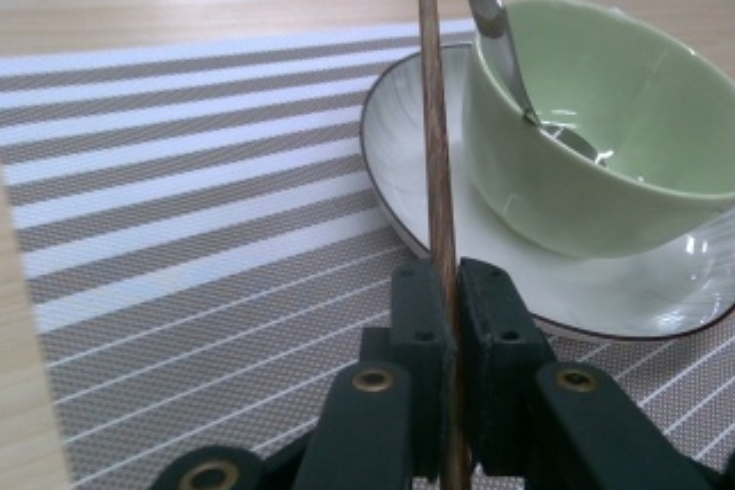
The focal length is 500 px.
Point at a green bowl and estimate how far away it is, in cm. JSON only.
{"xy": [621, 83], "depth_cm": 23.7}
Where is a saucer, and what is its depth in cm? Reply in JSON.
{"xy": [653, 296], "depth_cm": 21.2}
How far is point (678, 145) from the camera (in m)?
0.225
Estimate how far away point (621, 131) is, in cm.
24.5
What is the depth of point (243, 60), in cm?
26.1
